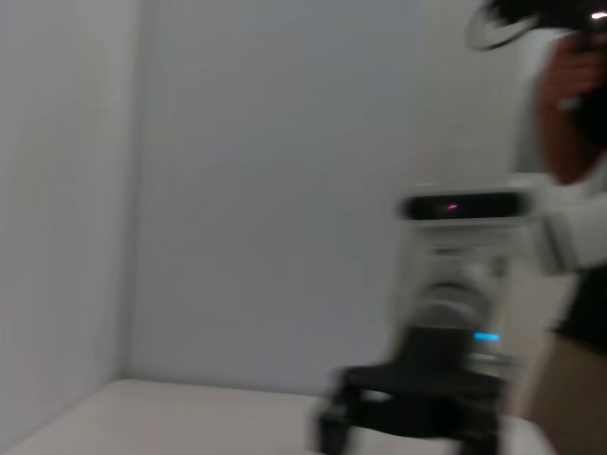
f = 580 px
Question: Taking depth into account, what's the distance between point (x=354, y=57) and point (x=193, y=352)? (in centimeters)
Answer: 47.7

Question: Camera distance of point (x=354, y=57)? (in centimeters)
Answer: 77.3

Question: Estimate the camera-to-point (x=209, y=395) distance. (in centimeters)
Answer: 81.7

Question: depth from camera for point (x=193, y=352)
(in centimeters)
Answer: 85.4

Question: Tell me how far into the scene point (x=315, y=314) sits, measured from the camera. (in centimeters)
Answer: 81.9

